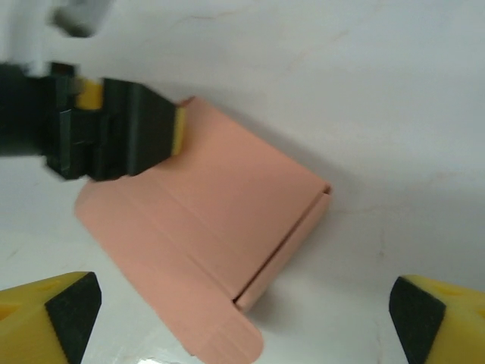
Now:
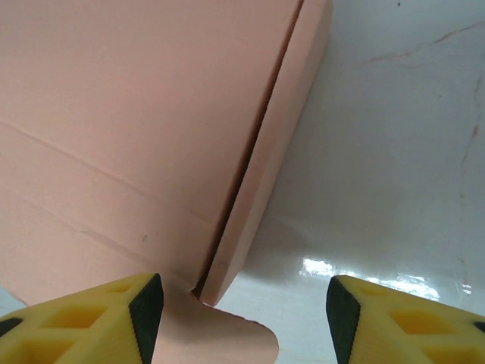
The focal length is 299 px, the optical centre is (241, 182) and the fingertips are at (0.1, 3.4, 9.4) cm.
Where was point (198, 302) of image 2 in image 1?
[233, 306]
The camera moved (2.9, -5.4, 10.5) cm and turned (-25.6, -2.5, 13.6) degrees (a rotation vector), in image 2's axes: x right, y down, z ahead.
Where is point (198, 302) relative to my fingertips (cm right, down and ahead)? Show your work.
In image 1: (233, 306)
Lens distortion: small
Corrected for the turn = (233, 306) rotated by (25.6, 2.5, -13.6) degrees = (258, 164)
Shift in y = 164 - 302 = -138 px
Pixels from centre = 164 - 182 = -18 px
Depth = (focal length * move down - pixels from centre * move ahead) / shift = (299 * (-5.4) - (-18) * 10.5) / (-138) = (-1614.6 - (-189)) / (-138) = -1425.6 / (-138) = 10.3 cm
Right of the camera = (x - centre x) * depth / focal length = (198 - 241) * 10.3 / 299 = -1.5 cm
Down from the camera = (y - centre y) * depth / focal length = (302 - 182) * 10.3 / 299 = 4.1 cm
From the fingertips = (right, down, depth) - fingertips = (-1.5, 4.1, 10.3) - (0.1, 3.4, 9.4) = (-1.6, 0.7, 0.9) cm
Between the fingers? maybe
